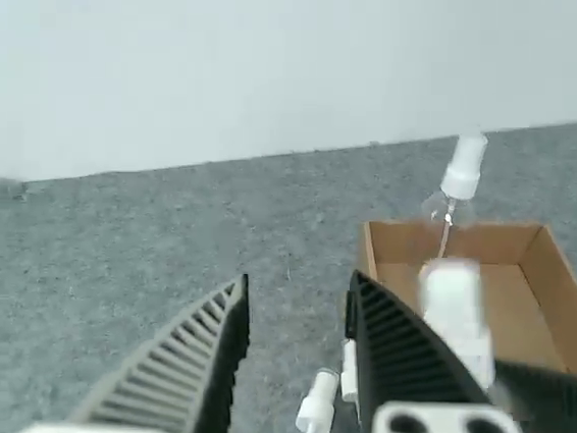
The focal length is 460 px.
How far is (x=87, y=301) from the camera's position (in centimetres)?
39.8

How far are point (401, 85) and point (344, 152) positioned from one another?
10.0 cm

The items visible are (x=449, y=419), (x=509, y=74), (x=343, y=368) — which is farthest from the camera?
(x=509, y=74)

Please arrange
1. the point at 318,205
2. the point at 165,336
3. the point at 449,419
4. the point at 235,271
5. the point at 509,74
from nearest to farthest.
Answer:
the point at 449,419
the point at 165,336
the point at 235,271
the point at 318,205
the point at 509,74

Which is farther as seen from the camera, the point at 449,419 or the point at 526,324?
the point at 526,324

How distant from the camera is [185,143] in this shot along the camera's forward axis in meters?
0.516

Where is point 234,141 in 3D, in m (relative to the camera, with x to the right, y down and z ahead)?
(-0.061, -0.086, 0.527)

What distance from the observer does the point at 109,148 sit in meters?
0.504

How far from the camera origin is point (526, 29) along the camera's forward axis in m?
0.498

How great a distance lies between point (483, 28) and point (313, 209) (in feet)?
0.877

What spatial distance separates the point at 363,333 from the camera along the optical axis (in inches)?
4.02

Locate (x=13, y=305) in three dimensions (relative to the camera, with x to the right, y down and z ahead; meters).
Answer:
(-0.232, 0.075, 0.396)

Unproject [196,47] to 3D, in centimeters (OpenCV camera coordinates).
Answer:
(-8.9, -16.4, 44.7)

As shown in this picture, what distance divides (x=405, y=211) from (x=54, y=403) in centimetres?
35.2

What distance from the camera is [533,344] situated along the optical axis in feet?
1.184

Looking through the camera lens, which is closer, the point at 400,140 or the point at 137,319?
the point at 137,319

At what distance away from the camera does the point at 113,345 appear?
0.366 metres

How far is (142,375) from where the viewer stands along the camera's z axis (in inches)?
3.47

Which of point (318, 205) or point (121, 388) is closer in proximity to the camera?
point (121, 388)

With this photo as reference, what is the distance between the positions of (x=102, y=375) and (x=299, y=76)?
0.336 meters

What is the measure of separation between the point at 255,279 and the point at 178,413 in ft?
1.094

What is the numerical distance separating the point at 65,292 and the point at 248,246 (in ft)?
0.534

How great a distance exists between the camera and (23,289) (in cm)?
40.7
